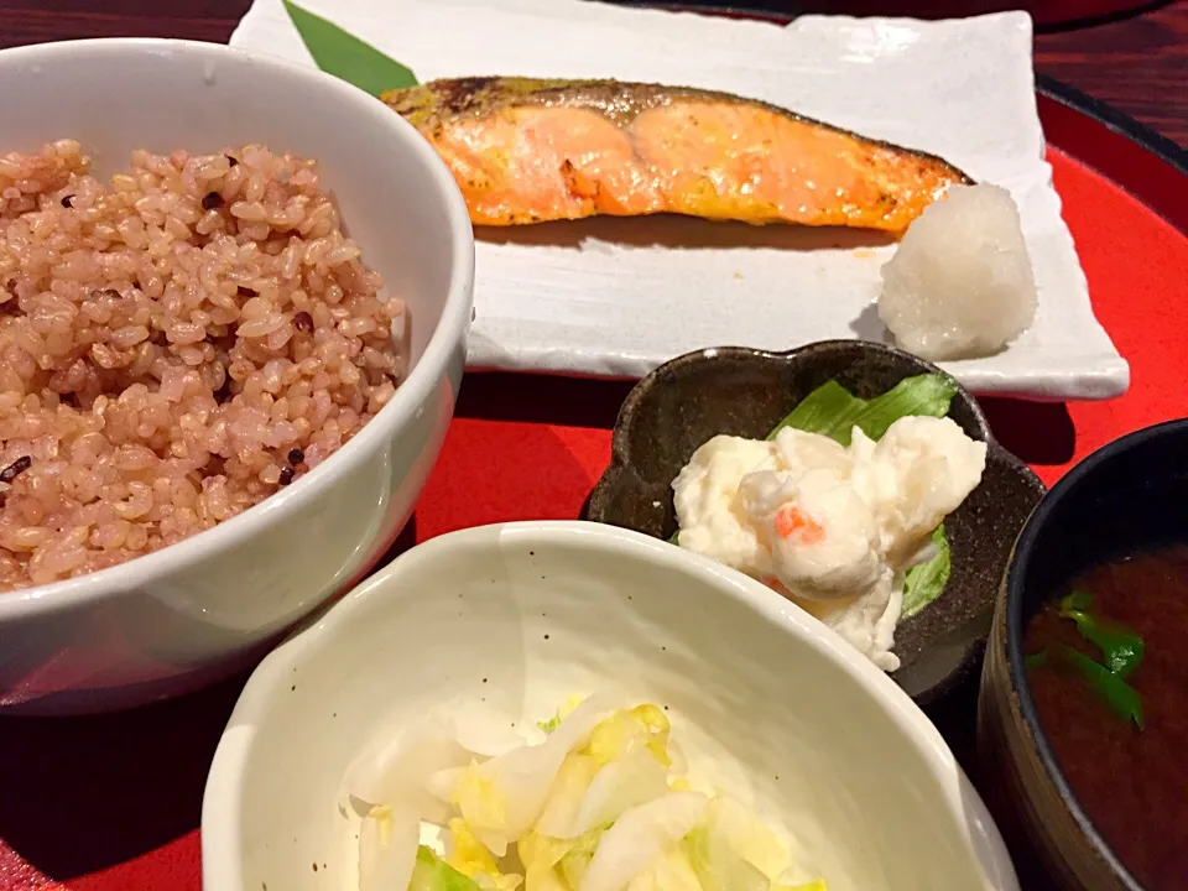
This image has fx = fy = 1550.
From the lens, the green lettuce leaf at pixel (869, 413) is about 32.5 centimetres away.
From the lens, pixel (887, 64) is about 44.9 centimetres away.
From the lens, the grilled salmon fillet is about 40.1 centimetres away.
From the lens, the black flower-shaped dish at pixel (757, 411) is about 33.2 centimetres away.
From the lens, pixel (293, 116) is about 29.2 centimetres away.
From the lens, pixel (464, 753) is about 26.9 centimetres away.
